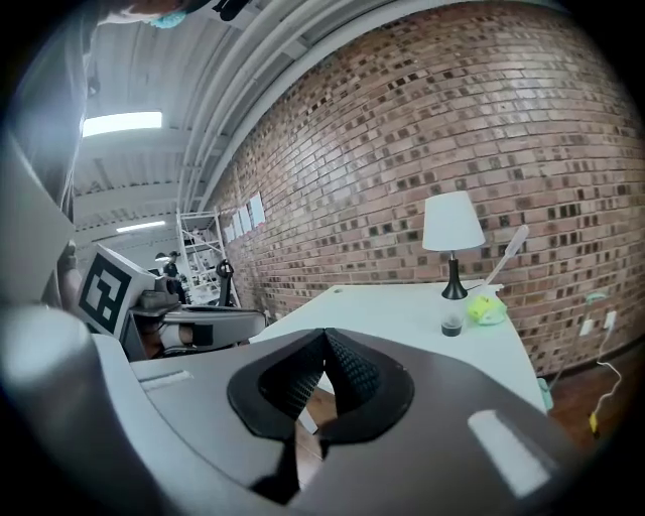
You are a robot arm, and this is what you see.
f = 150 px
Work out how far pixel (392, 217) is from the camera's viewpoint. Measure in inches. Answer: Somewhere near 26.8 in.
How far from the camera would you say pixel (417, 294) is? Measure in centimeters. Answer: Somewhere near 55.2 cm.
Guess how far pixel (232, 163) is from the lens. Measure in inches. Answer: The camera is 63.6 in from pixel (232, 163).
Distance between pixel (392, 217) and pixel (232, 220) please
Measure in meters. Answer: I get 1.922 m.
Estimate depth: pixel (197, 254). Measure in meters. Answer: Its depth is about 2.203 m.
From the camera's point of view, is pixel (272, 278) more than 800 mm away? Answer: yes
